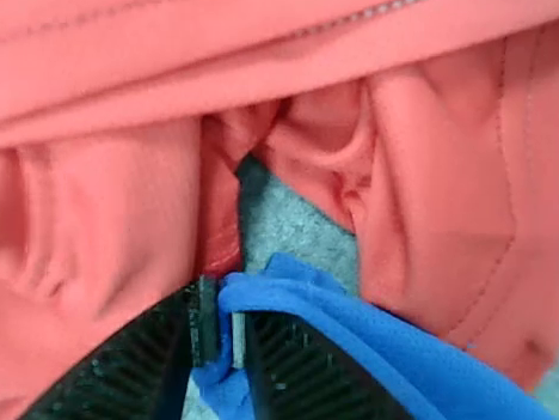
the spot at pixel <475, 129> depth: 12 centimeters
line length the spot at pixel <475, 129> to the spot at pixel <350, 393>: 6 centimeters
est. distance the spot at pixel <550, 406> to the spot at pixel <216, 300>: 9 centimeters
distant one of the spot at pixel <467, 145>, the spot at pixel <350, 393>: the spot at pixel <467, 145>
far object the spot at pixel <550, 406> vs the spot at pixel <497, 150>: the spot at pixel <550, 406>
